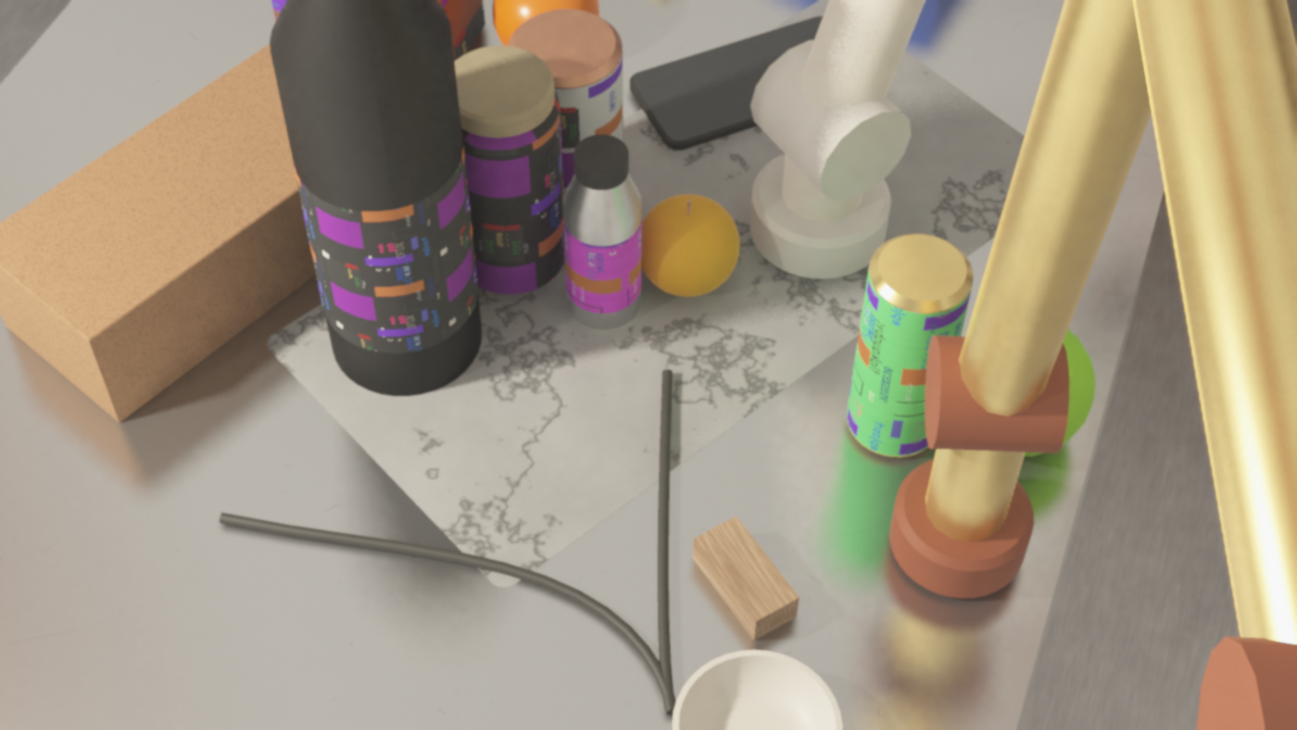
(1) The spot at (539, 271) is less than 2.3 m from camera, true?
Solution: Yes
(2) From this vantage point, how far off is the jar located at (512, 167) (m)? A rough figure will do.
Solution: 1.00 m
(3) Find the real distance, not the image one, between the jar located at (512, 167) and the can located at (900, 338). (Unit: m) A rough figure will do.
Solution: 0.23 m
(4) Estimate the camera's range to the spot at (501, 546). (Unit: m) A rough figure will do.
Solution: 0.99 m
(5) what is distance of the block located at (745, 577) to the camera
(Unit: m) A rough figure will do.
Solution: 0.95 m
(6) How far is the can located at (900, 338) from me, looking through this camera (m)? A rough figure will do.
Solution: 0.94 m
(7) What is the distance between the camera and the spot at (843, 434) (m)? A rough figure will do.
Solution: 1.03 m
